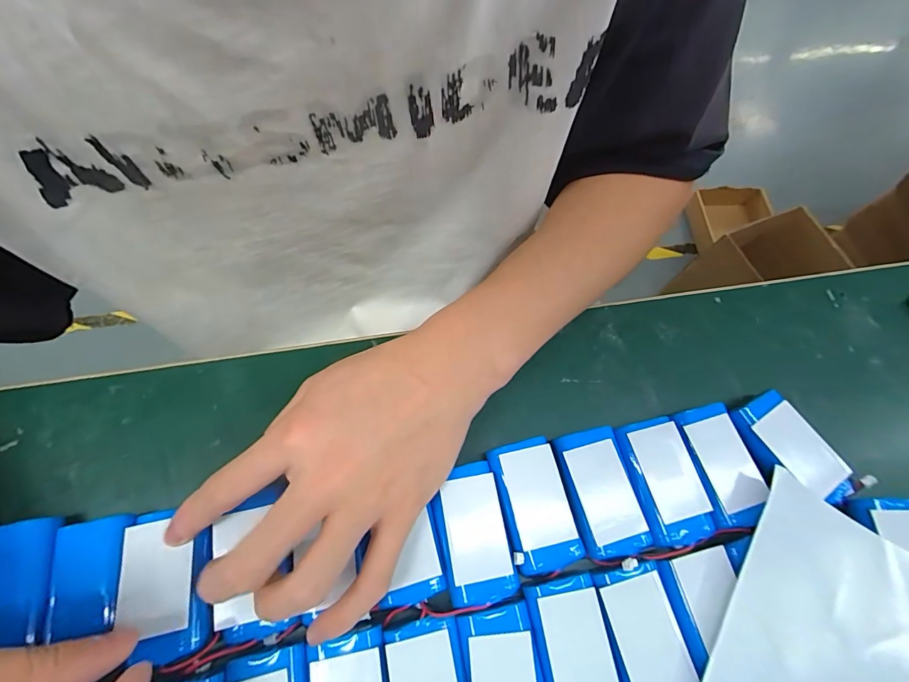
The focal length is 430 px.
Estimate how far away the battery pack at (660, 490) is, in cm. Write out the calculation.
Edge pixels: (644, 421), (691, 544)
True size ≈ 7.5 cm
Size in the image = sqrt((691 - 644)^2 + (544 - 421)^2) = 132 px
Depth = focal length * true size / size in the image = 430 * 7.5 / 132 = 24.4 cm
